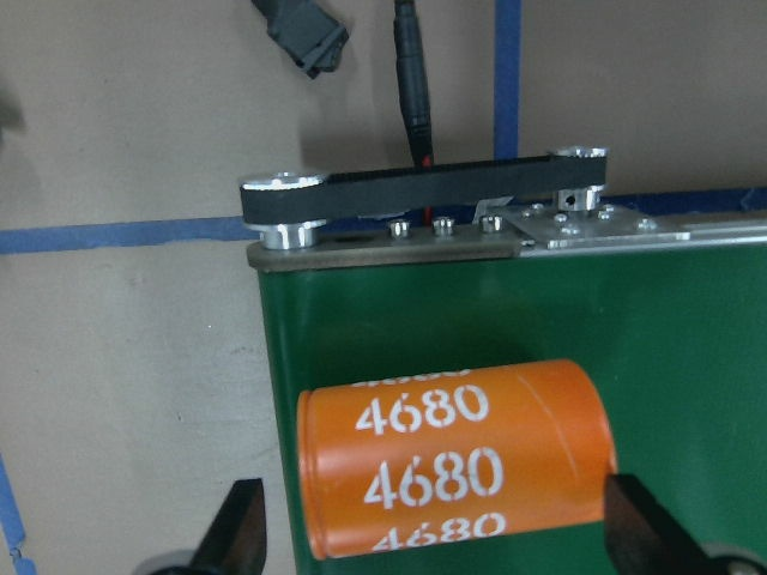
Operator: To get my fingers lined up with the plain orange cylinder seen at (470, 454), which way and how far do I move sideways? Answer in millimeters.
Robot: About 9 millimetres right.
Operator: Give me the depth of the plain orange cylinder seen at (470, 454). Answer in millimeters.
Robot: About 141 millimetres from the camera.
